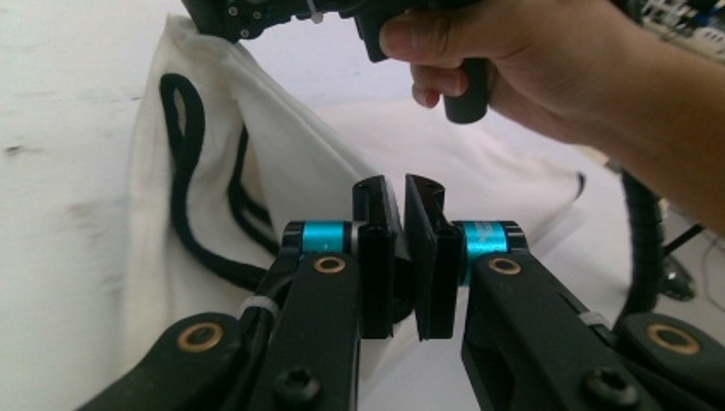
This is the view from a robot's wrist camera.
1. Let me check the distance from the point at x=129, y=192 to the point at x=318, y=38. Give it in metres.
0.317
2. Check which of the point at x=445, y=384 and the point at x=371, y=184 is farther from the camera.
point at x=445, y=384
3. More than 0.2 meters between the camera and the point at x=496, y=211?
yep
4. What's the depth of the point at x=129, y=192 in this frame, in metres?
0.174
